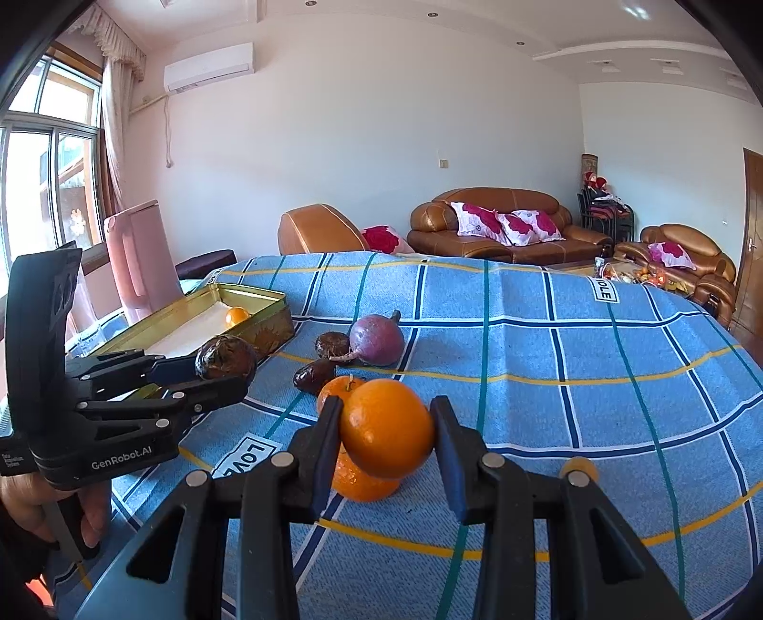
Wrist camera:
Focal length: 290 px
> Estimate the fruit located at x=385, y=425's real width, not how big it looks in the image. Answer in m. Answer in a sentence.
The estimated width of the fruit located at x=385, y=425 is 0.032 meters.
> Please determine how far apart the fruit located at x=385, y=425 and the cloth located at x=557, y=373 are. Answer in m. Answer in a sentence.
The cloth located at x=557, y=373 lies at a distance from the fruit located at x=385, y=425 of about 0.214 meters.
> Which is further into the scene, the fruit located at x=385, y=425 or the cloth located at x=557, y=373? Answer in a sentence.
Of the fruit located at x=385, y=425 and the cloth located at x=557, y=373, the more remote from the camera is the cloth.
